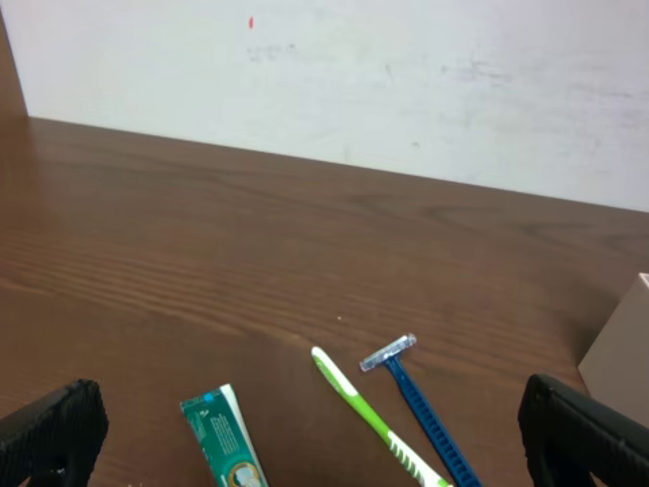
Does a rightward nudge carry the green toothpaste tube away from the centre or toward the centre of the image? -> Toward the centre
If you swept your gaze across the photo from one side edge to the other, which edge, right or left, should you start from to reach the green toothpaste tube as early as possible? -> Left
